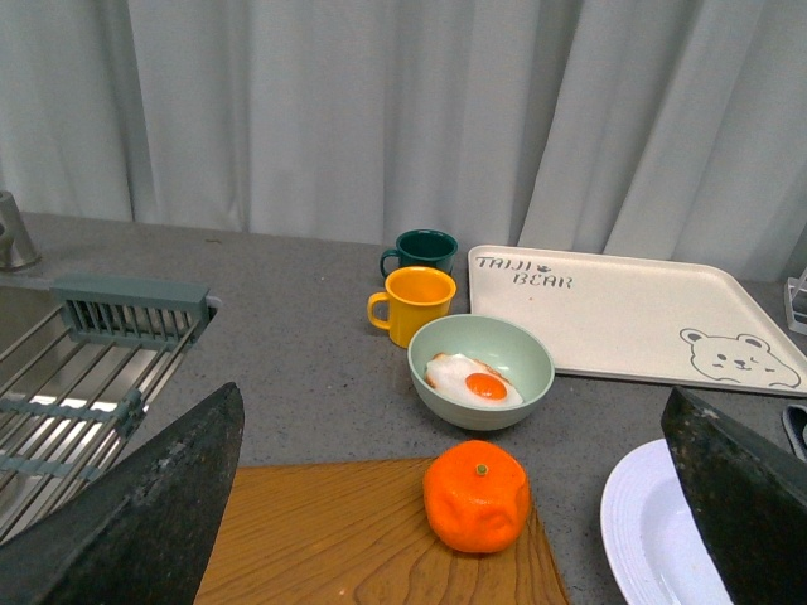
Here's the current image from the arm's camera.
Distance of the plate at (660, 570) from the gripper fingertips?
34.2cm.
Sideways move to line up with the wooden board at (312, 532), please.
7.5cm left.
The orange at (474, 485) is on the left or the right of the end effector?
Right.
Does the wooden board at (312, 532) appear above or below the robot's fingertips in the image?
Below.
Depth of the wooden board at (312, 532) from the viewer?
36.0cm.
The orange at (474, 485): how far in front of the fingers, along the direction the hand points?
15.0cm.
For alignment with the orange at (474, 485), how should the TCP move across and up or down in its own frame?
3.8cm right; 20.0cm down.
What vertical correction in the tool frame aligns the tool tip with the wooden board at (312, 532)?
25.2cm down.
